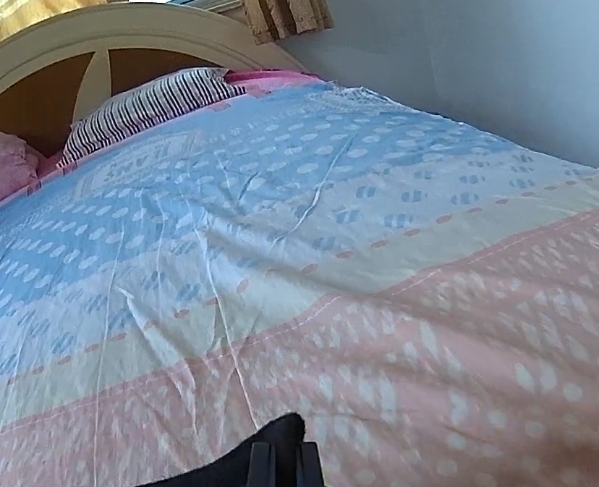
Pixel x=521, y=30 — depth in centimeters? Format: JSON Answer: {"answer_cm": 121}
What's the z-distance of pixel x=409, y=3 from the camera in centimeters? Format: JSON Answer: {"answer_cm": 172}
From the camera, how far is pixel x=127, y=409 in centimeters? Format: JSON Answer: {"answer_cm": 29}
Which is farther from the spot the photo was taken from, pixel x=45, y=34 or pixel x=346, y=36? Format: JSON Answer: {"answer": "pixel x=346, y=36"}
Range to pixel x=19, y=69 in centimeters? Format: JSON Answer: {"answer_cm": 137}
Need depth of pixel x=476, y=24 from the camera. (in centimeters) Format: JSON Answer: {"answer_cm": 143}
